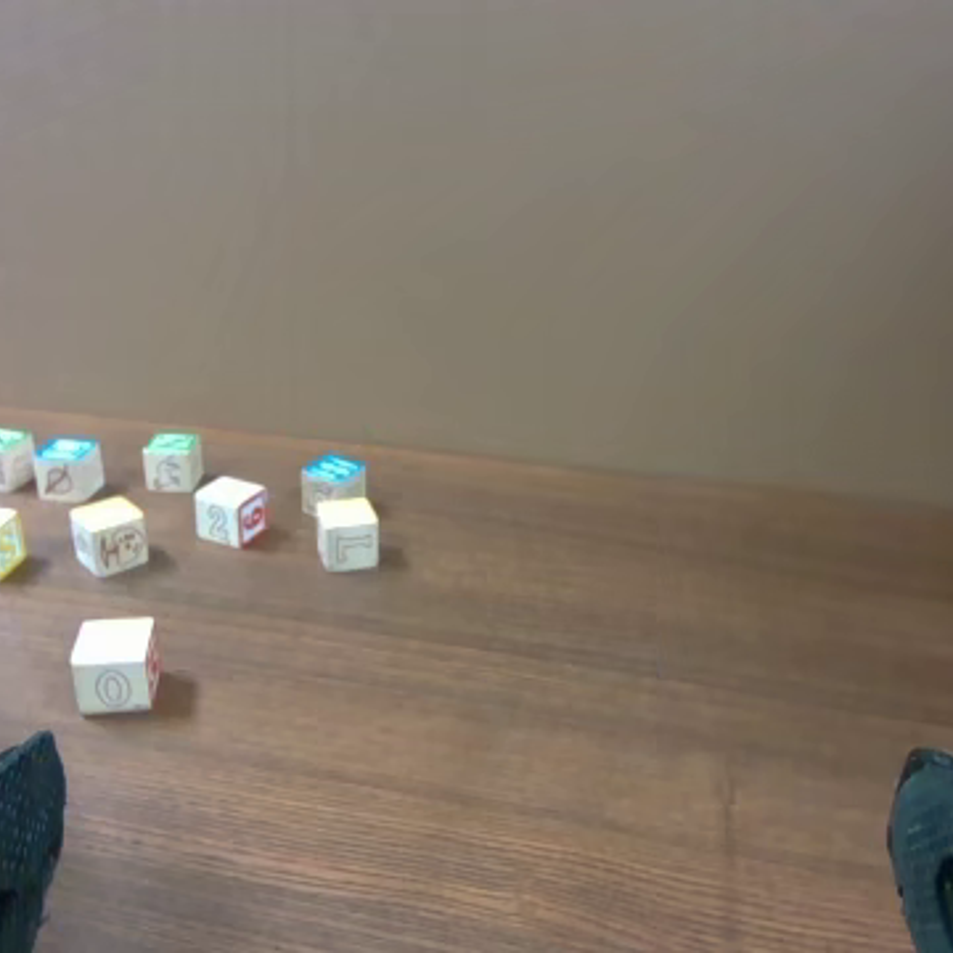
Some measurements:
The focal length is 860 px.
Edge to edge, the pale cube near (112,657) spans 3.4 centimetres.
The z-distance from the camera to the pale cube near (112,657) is 35.9 centimetres.
